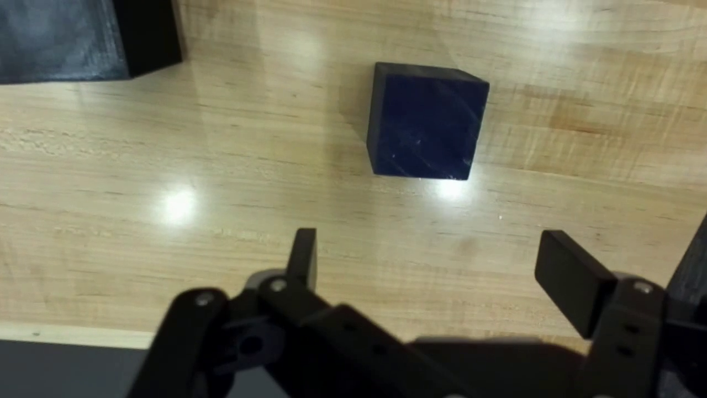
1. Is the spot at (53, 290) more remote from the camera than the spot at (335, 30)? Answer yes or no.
Yes
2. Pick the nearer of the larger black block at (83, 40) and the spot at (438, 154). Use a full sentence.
Depth-wise, of the larger black block at (83, 40) and the spot at (438, 154), the nearer is the larger black block at (83, 40).
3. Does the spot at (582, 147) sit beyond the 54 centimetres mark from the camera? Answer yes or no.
No
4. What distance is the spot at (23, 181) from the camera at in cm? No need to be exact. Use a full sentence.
The spot at (23, 181) sits 25 centimetres from the camera.
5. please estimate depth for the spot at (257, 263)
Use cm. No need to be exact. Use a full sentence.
The distance from the camera to the spot at (257, 263) comes out to 28 centimetres.
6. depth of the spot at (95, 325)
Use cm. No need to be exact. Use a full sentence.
The depth at the spot at (95, 325) is 30 centimetres.
